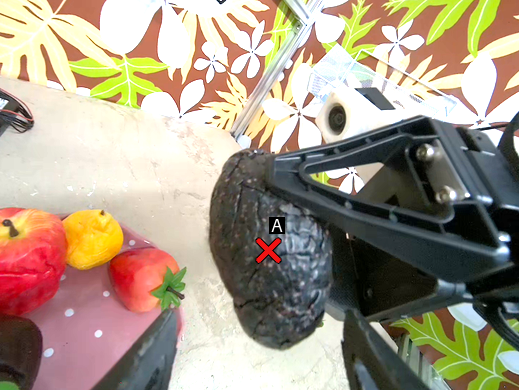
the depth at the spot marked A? Roughly 86 millimetres.
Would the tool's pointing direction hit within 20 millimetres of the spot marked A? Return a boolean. False
